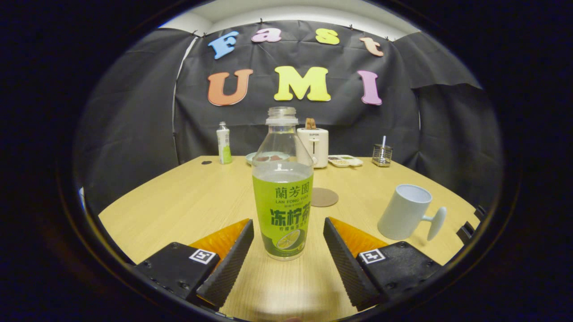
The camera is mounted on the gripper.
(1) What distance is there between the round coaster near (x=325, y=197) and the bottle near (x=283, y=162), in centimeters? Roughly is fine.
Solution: 25 centimeters
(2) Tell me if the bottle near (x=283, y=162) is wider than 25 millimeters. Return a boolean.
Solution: true
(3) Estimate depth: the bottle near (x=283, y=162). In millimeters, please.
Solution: 120 millimeters
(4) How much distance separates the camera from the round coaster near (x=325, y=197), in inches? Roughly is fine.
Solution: 13 inches
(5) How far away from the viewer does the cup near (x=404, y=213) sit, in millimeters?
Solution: 158 millimeters
